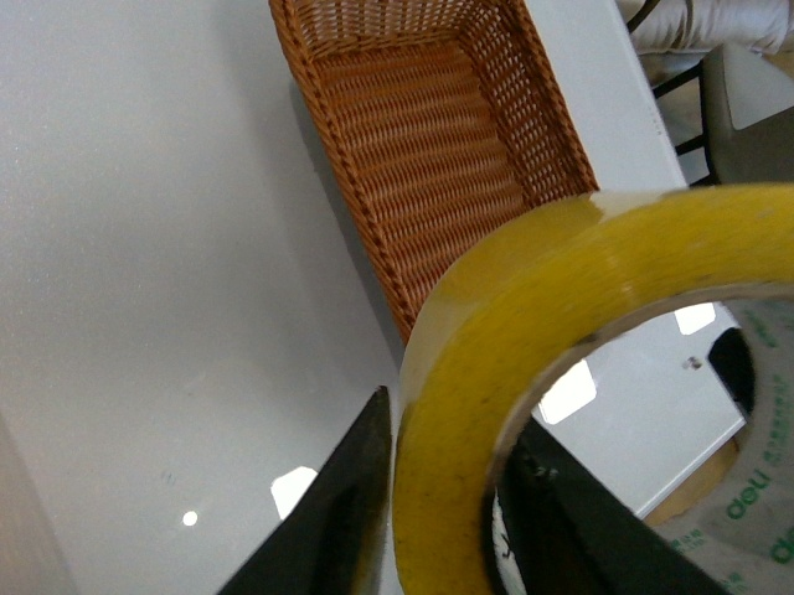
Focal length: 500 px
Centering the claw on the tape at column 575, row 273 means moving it two centimetres to the right and four centimetres up.
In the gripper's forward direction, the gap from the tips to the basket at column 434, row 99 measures thirty-eight centimetres.
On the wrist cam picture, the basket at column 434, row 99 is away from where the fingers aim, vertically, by one centimetre up.
